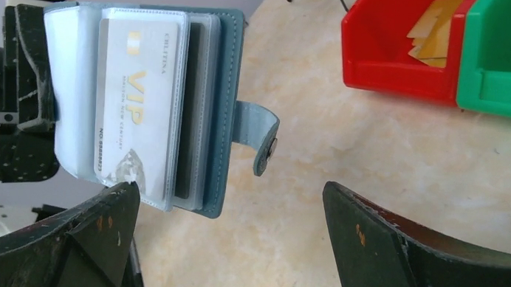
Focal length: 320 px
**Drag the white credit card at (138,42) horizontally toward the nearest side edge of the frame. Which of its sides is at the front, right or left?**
left

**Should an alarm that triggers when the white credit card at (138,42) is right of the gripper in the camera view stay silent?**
yes

